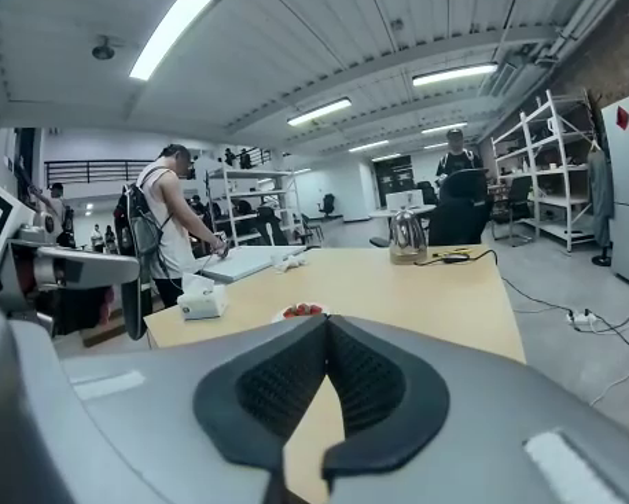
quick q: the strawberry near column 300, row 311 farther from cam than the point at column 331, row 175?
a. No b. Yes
a.

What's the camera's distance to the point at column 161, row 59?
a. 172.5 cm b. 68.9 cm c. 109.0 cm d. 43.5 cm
c.

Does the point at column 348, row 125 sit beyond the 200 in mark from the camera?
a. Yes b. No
b.

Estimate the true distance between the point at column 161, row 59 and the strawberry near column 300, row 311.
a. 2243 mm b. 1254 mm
a.

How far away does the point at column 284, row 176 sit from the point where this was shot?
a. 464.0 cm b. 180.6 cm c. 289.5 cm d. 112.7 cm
a.

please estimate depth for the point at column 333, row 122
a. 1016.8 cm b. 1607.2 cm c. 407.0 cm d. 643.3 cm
c.

